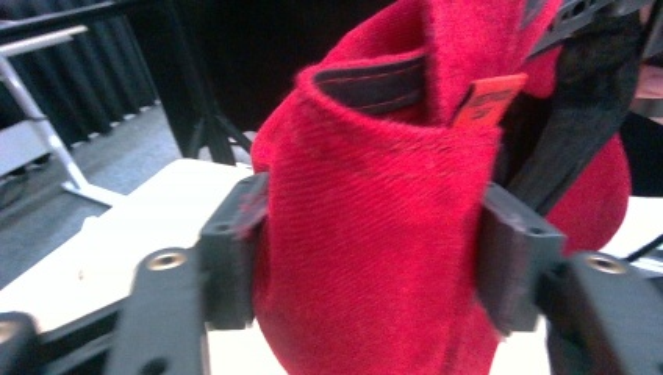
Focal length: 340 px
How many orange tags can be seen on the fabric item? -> There is one orange tag.
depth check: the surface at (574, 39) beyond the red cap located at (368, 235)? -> yes
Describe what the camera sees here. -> A gripper with dark grey fingers is holding a piece of red fabric, possibly a cap, with a dark strap and a small orange tag. Below it is a white surface. In the background there are dark frames, a grey floor and a dark curtain.
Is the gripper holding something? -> Yes, it is.
